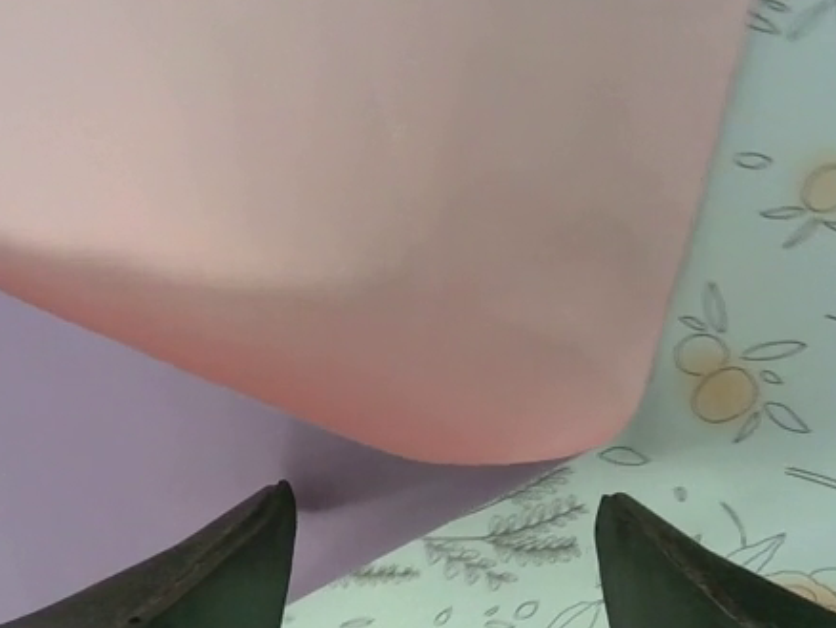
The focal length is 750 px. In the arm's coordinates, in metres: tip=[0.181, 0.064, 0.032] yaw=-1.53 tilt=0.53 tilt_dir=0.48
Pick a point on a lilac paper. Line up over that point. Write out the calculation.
Lilac paper: at (21, 457)
Going straight down, the gripper lands at: (468, 461)
Gap right in the image ≈ -0.113 m
Gap up in the image ≈ -0.008 m
Image right, in the arm's axes = (cos(yaw), sin(yaw)) = (cos(-1.53), sin(-1.53)) = (0.041, -0.999)
Image up, in the arm's axes = (-sin(yaw), cos(yaw)) = (0.999, 0.041)
Move = gap right * image right + gap up * image up = -0.113 * (0.041, -0.999) + (-0.008) * (0.999, 0.041) = (-0.013, 0.113) m
New position = tip + move = (0.181, 0.064) + (-0.013, 0.113) = (0.168, 0.177) m
Distance to move = sqrt((-0.013)^2 + 0.113^2) = 0.114 m
Lined up before the move (within 0.02 m)? 0.114 >= 0.02, so no
